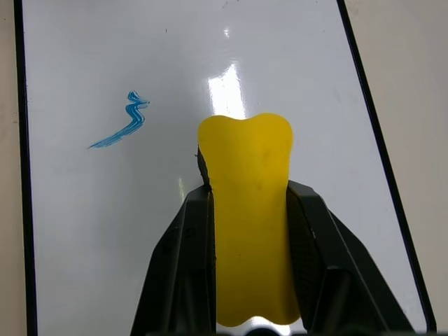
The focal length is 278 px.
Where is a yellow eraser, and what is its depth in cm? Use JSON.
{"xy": [249, 211], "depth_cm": 8.5}
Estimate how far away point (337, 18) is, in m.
0.168
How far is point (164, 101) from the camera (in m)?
0.154
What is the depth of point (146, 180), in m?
0.146
